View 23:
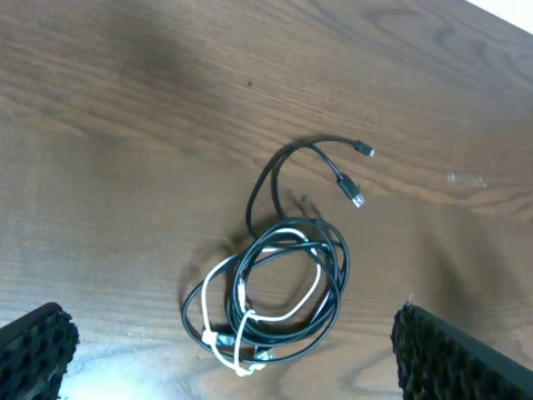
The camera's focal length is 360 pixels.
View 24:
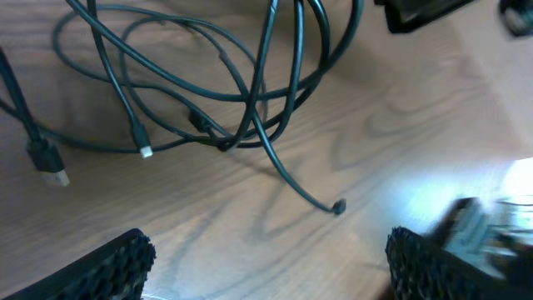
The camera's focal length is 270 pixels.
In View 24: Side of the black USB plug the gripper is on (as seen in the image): right
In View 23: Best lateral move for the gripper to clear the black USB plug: left.
